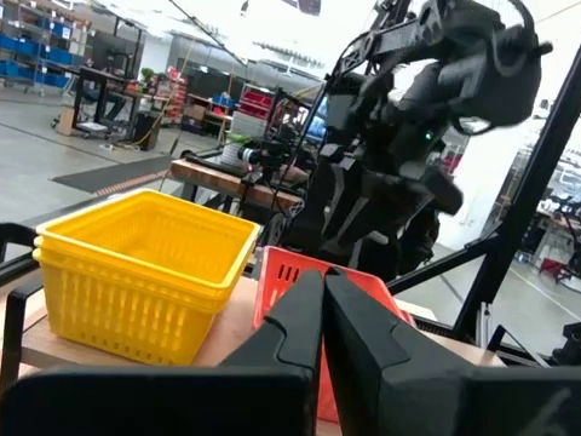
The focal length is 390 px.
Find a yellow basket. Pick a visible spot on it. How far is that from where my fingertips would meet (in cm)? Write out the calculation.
Where the fingertips would meet: at (328, 290), depth ≈ 11.0 cm
Yellow basket: at (183, 259), depth ≈ 36.2 cm
Ahead = object depth - fingertip depth = 36.2 - 11.0 = 25.2 cm
Right of the fingertips ≈ -11.0 cm
Down from the fingertips ≈ 1.6 cm
Total distance = √(ahead² + right² + down²) = √(25.2² + (-11.0)² + 1.6²) = 27.5 cm
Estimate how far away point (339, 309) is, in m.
0.083
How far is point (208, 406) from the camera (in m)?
0.035
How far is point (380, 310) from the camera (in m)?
0.079
